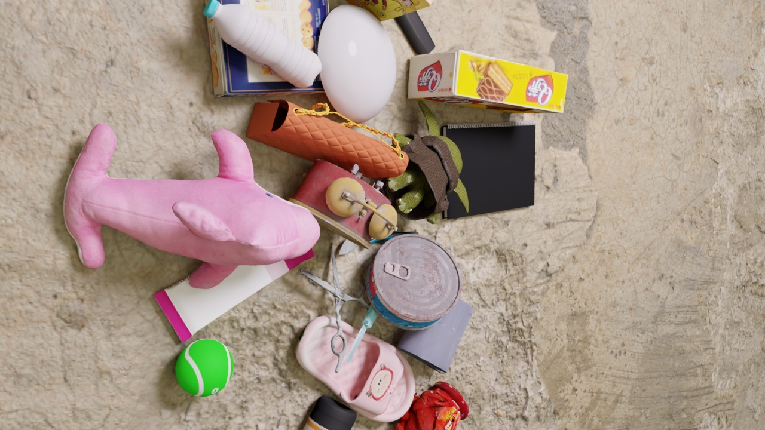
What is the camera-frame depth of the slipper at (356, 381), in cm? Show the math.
Edge pixels: (298, 342), (413, 400)
Real size across the view ≈ 18.2 cm
Size in the image = √((413 - 298)² + (400 - 342)²) = 129 px
Focal length ≈ 550 px
Distance = focal length × real size / size in the image = 550 × 18.2 / 129 = 77.6 cm
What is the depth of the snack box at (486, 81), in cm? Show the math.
Edge pixels: (408, 70), (565, 92)
Real size across the view ≈ 23.8 cm
Size in the image = √((565 - 408)² + (92 - 70)²) = 159 px
Distance = focal length × real size / size in the image = 550 × 23.8 / 159 = 82.3 cm
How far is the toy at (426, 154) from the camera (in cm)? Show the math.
Edge pixels: (418, 100), (436, 221)
Real size across the view ≈ 17.3 cm
Size in the image = √((436 - 418)² + (221 - 100)²) = 122 px
Distance = focal length × real size / size in the image = 550 × 17.3 / 122 = 78.0 cm
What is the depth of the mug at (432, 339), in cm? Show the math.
Edge pixels: (462, 299), (428, 366)
Real size across the view ≈ 11.5 cm
Size in the image = √((462 - 428)² + (366 - 299)²) = 75 px
Distance = focal length × real size / size in the image = 550 × 11.5 / 75 = 84.3 cm
